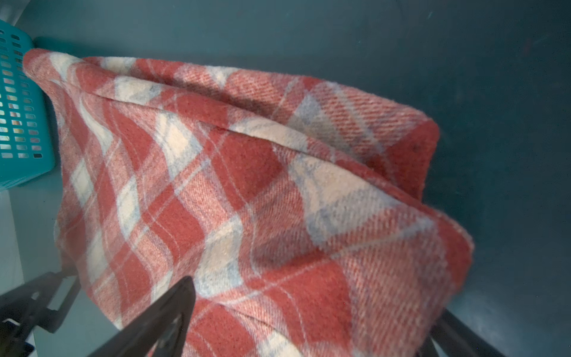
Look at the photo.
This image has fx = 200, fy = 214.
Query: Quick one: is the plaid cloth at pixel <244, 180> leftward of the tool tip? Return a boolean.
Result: True
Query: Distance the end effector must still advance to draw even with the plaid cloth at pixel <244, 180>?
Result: Around 4.9 cm to go.
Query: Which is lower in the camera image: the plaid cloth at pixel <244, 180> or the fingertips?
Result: The fingertips are lower in the camera image.
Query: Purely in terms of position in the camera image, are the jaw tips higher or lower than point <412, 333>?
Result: The jaw tips are higher in the camera image.
